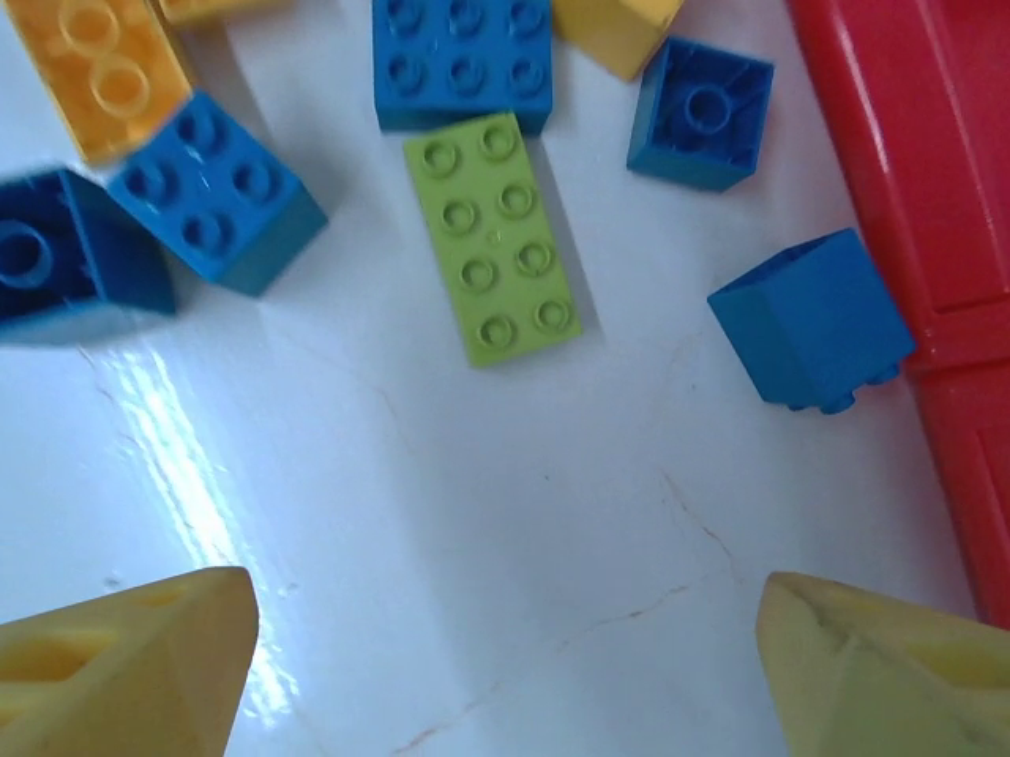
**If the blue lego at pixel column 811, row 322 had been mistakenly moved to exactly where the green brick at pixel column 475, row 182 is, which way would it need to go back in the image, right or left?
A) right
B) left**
A

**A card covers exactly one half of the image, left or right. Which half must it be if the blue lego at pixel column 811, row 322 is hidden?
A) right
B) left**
A

